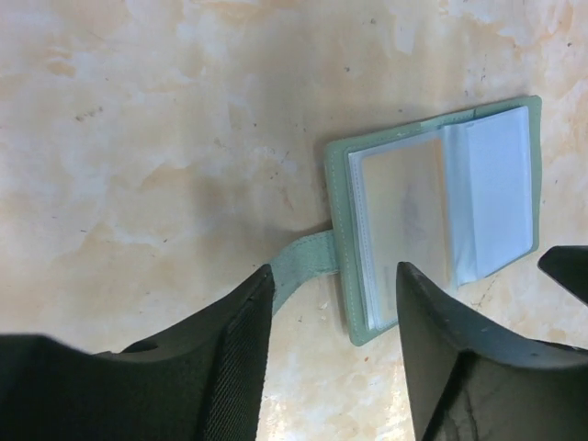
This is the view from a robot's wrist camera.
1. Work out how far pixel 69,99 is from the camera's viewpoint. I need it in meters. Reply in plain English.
Maybe 0.141 metres.
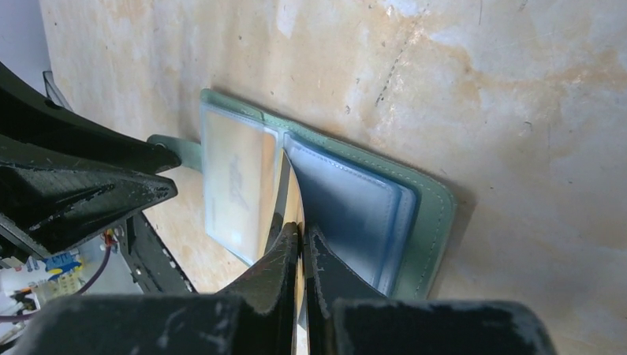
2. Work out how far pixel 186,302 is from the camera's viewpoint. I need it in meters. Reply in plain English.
Maybe 0.033 metres.
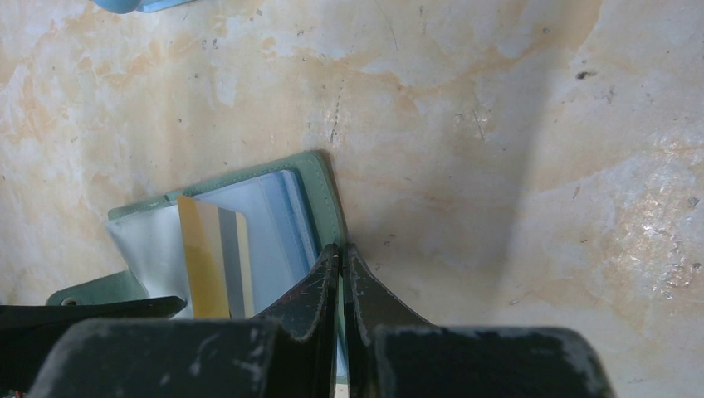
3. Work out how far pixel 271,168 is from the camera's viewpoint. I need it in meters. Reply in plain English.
Maybe 0.160 metres.
